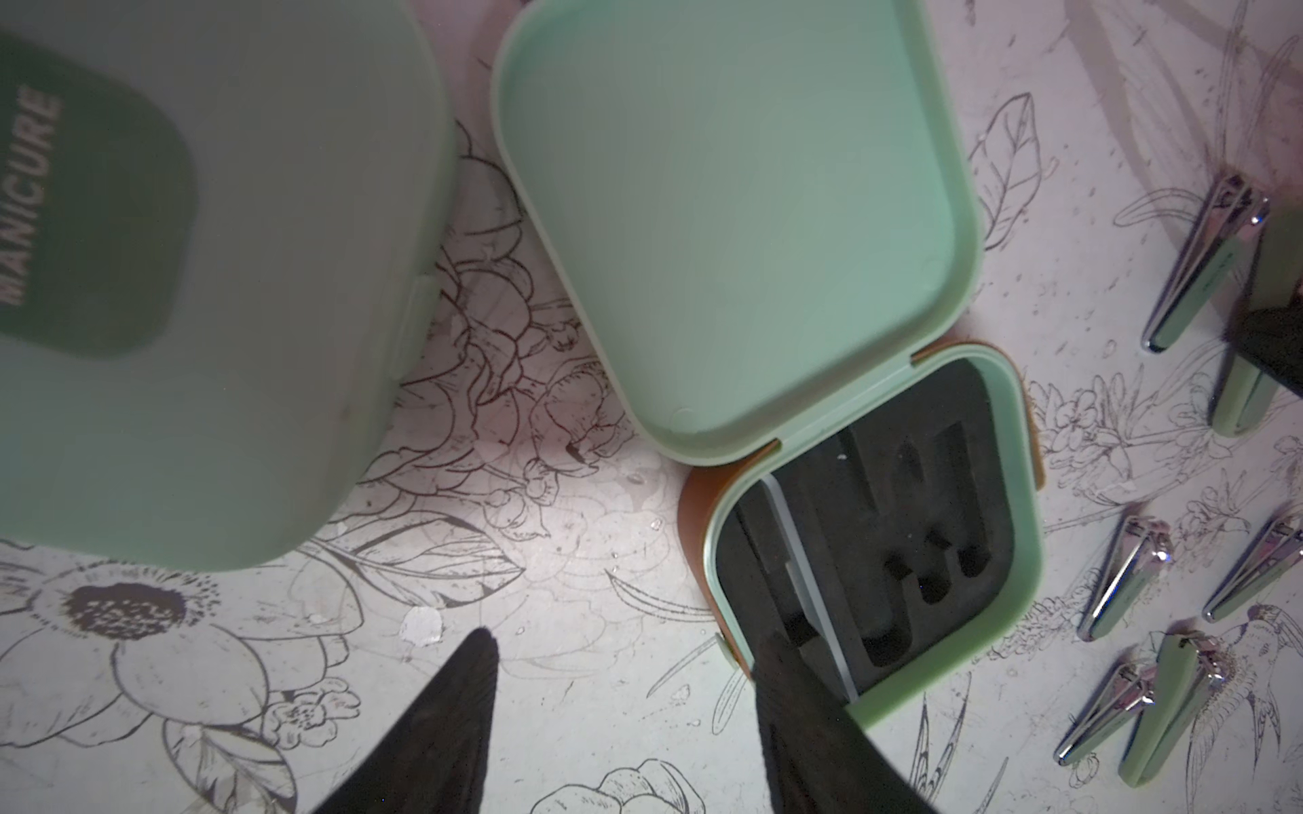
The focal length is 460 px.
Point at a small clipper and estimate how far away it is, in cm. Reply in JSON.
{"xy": [1142, 544], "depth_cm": 18.5}
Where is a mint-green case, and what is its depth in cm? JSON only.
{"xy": [730, 145], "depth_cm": 11.6}
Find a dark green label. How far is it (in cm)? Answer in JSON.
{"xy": [97, 173], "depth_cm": 6.9}
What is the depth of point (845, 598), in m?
0.145
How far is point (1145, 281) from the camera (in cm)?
16.2
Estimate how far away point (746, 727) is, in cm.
16.6
